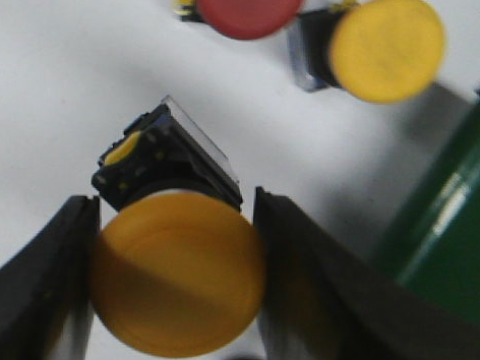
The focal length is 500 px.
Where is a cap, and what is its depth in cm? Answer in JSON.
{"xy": [387, 45], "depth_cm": 16.9}
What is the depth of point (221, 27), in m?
0.169
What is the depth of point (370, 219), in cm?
25.9
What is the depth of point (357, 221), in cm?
25.9
